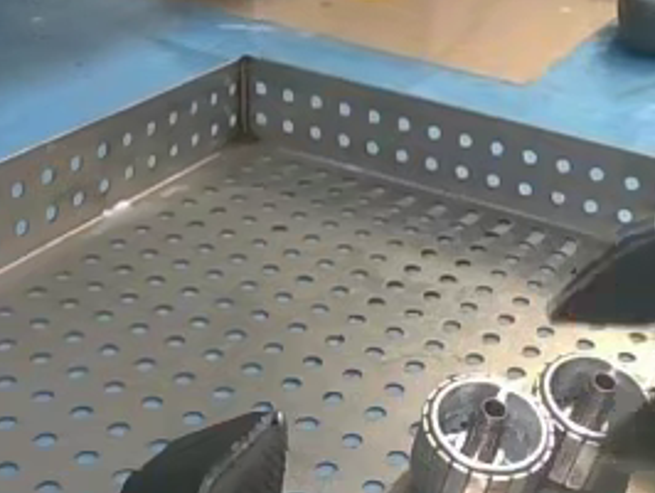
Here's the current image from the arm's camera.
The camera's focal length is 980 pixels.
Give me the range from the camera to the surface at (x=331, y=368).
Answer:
11.9 inches.
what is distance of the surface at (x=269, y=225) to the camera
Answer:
15.4 inches.
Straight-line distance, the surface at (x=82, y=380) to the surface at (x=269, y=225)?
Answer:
4.8 inches.
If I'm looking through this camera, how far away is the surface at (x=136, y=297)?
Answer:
13.3 inches.
